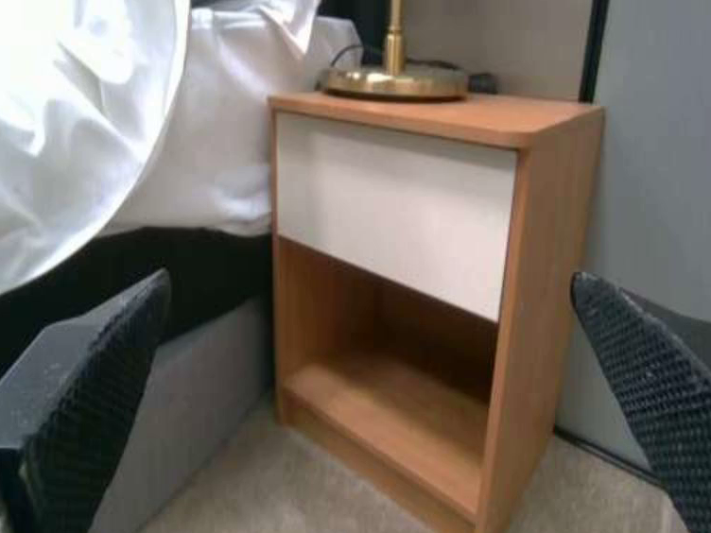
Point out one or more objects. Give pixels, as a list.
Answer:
- nightstand [432, 302]

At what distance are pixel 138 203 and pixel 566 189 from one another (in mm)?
541

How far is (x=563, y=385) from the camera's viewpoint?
0.84 meters

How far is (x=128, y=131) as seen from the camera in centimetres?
45.2

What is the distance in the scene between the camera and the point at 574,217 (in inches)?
26.56

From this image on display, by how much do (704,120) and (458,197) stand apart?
1.290 feet

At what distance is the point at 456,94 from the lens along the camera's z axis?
2.203ft

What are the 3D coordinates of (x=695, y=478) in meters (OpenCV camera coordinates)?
(0.061, 0.029, 0.085)

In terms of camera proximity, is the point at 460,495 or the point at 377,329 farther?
the point at 377,329

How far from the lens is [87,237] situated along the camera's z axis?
44.5 cm

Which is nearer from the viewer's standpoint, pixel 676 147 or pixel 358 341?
pixel 676 147

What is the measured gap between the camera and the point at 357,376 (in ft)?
2.78

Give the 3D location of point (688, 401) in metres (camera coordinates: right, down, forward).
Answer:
(0.060, 0.018, 0.086)

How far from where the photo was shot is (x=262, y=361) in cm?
86.0

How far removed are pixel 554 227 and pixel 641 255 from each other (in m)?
0.24

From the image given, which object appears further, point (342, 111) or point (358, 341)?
point (358, 341)

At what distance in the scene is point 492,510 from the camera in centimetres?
61.7

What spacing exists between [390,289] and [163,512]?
1.789 feet
